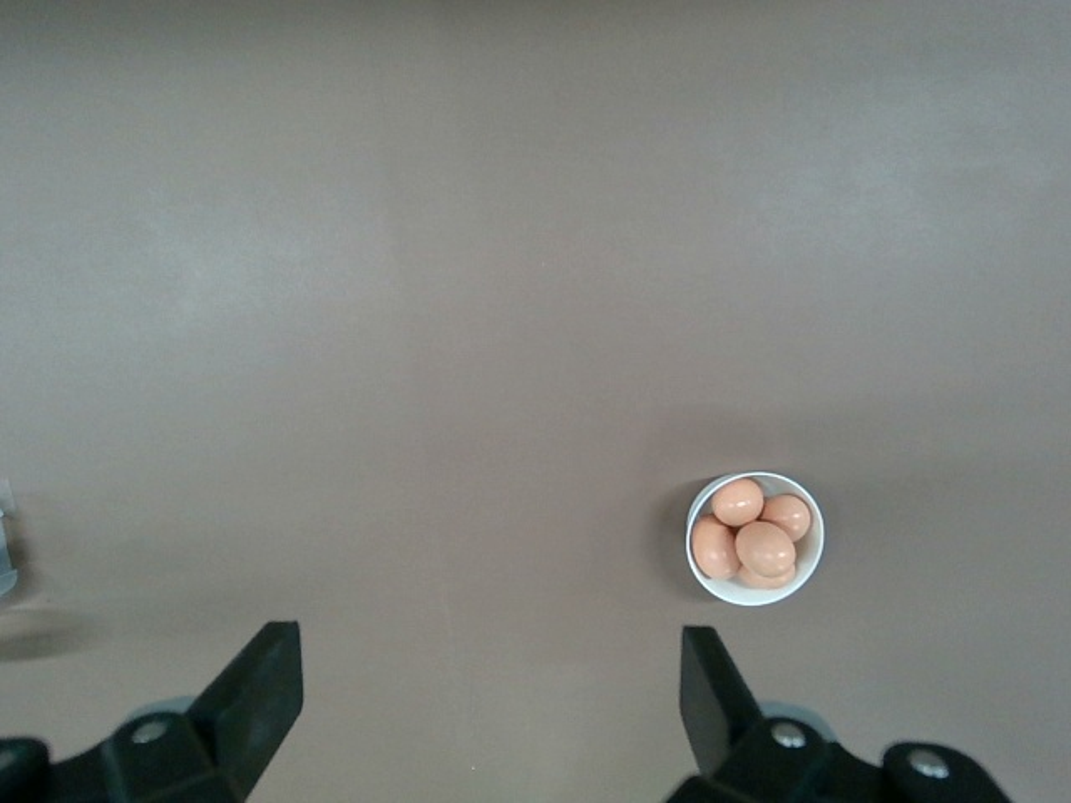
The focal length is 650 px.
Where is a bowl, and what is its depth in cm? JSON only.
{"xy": [730, 589], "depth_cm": 56.4}
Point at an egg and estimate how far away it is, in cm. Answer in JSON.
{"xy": [712, 539], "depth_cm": 55.7}
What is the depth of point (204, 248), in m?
0.553
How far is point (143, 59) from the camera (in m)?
0.532
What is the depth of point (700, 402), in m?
0.579
